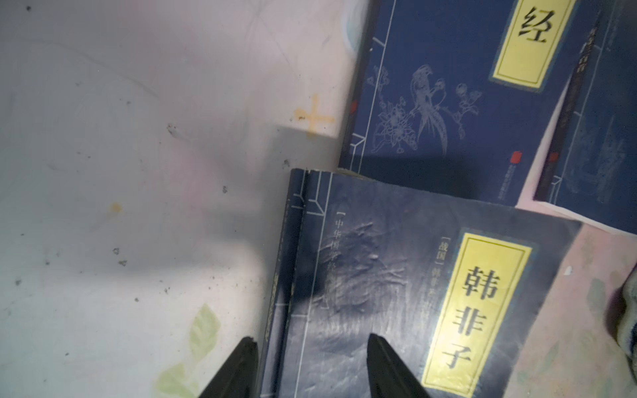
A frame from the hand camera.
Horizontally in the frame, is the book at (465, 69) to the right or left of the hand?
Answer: Right.
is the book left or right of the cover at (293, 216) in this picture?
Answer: Right.
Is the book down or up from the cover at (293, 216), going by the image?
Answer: Up.
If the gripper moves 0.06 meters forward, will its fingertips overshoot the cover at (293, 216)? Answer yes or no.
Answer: Yes.
